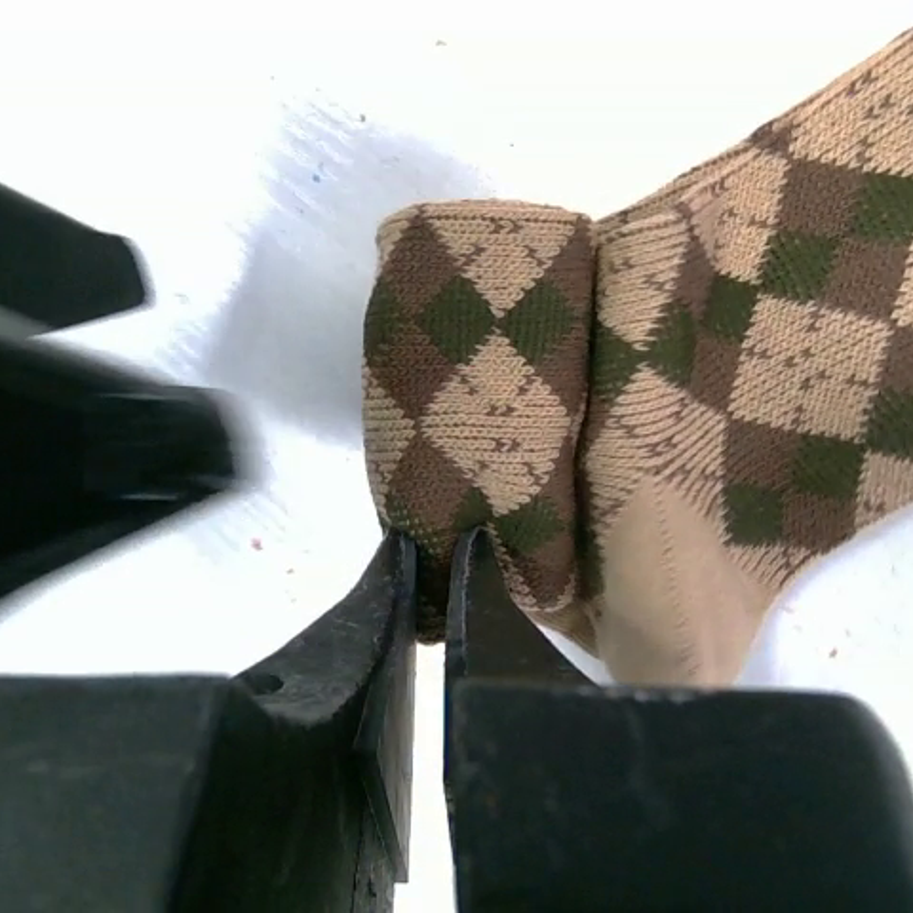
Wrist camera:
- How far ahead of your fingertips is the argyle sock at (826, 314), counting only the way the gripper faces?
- About 0.030 m.
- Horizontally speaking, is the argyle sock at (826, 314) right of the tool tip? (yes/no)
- Yes.
